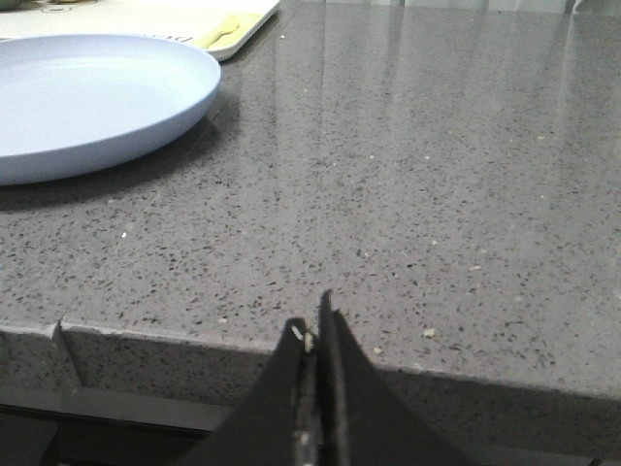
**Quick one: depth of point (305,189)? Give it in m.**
0.264 meters

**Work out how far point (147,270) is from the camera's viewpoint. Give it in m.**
0.208 meters

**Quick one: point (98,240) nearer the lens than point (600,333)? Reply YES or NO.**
NO

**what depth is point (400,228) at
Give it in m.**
0.236 meters

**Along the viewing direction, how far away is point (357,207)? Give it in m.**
0.251 meters

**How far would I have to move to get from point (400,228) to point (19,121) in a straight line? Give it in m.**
0.267 meters

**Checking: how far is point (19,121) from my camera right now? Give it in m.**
0.326 meters

